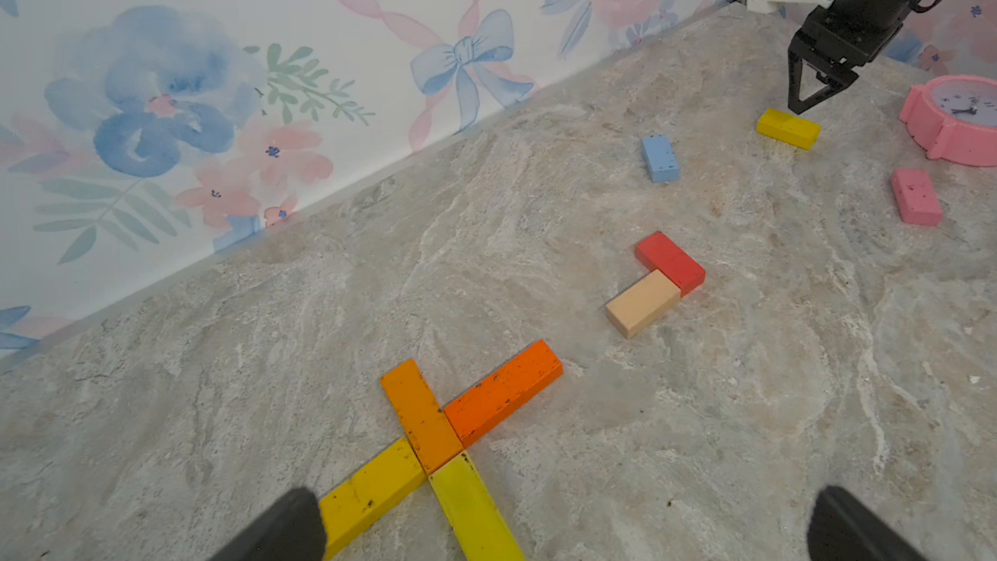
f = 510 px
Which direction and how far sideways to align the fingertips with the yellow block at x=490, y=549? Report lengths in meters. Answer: 0.047 m to the left, more or less.
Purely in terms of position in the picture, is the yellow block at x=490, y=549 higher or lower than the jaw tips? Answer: In the picture, the yellow block at x=490, y=549 appears lower than the jaw tips.
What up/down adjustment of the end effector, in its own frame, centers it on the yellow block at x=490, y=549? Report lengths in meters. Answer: The gripper's vertical error to the yellow block at x=490, y=549, expressed in its own frame, is 0.219 m down.
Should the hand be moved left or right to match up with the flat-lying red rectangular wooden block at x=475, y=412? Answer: That's left.
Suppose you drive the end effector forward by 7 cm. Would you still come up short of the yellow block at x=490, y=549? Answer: yep
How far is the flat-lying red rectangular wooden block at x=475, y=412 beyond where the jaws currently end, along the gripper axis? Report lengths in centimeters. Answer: Something like 20.6 cm.
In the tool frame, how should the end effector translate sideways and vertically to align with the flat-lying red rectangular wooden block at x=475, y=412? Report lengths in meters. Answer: You'd move 0.068 m to the left and 0.197 m down.
